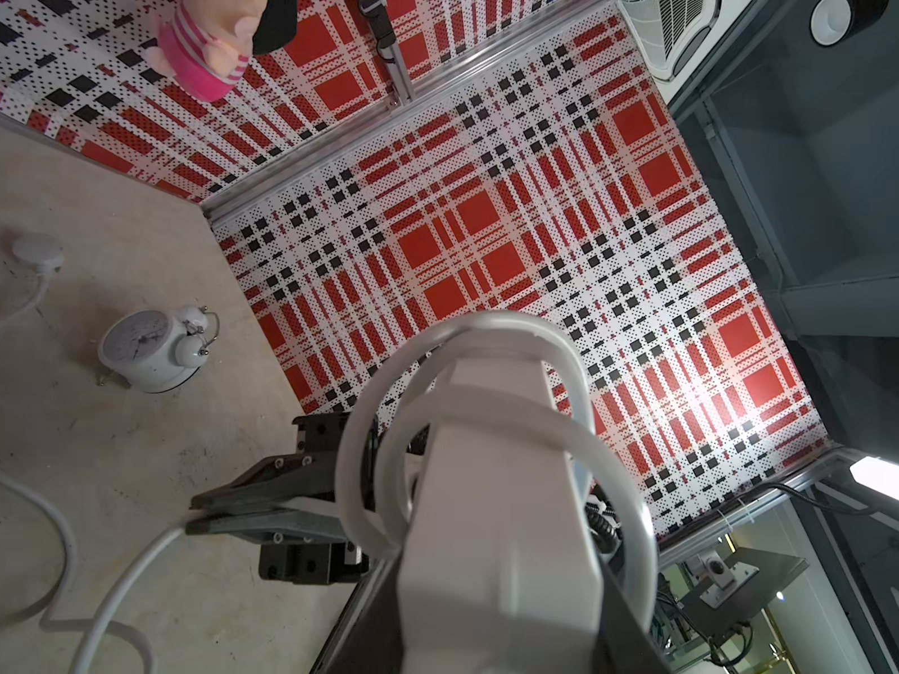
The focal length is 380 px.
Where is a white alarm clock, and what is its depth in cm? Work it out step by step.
Location: (155, 347)
Endpoints: (156, 310), (163, 391)
Span in the image = sqrt((163 - 156)^2 + (391 - 310)^2) = 81 px
Actual span: about 8.5 cm
Distance = focal length * actual span / span in the image = 380 * 8.5 / 81 = 39.9 cm
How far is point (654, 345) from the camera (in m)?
0.807
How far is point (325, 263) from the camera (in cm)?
80.3
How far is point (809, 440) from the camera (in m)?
0.816
